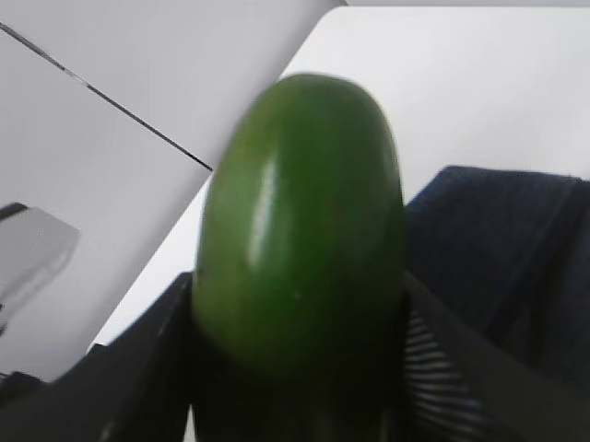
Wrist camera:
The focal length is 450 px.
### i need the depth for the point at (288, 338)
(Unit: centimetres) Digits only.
8.6

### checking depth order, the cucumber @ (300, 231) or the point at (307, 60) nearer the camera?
cucumber @ (300, 231)

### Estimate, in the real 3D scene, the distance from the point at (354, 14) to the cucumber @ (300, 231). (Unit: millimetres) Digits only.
603

